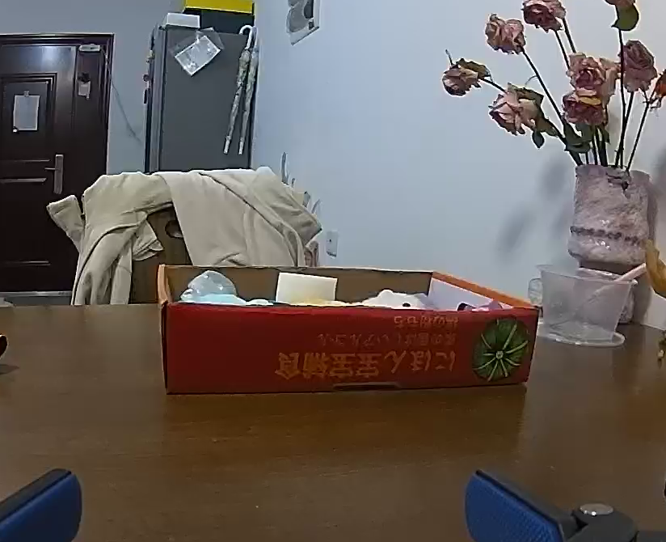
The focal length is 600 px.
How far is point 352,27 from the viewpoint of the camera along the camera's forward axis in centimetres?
201.4

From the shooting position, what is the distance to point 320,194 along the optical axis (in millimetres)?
2303

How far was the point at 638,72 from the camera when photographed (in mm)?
746

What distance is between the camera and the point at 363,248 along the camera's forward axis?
1.94 metres

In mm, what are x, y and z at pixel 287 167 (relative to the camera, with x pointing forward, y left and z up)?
(2675, 199, 466)

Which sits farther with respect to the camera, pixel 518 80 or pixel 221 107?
pixel 221 107

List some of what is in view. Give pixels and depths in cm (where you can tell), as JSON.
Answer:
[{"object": "cream block", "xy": [305, 286], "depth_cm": 59.4}, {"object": "plastic cup", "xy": [582, 312], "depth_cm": 72.4}, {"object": "shallow red cardboard box", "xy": [347, 348], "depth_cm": 47.4}, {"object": "white plush", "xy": [394, 298]}]

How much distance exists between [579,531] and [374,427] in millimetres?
323

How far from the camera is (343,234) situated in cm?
209.7

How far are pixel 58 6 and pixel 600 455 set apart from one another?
5.02 metres

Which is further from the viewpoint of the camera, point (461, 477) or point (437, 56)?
point (437, 56)

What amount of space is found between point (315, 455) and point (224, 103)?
3.04 metres

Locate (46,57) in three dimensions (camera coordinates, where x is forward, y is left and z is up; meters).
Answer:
(4.237, 2.238, 1.767)

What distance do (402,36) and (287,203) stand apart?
0.71 m

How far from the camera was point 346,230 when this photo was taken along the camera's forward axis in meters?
2.08

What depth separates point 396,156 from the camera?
1.74 meters

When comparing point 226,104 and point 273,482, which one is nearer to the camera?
point 273,482

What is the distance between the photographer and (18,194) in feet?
14.16
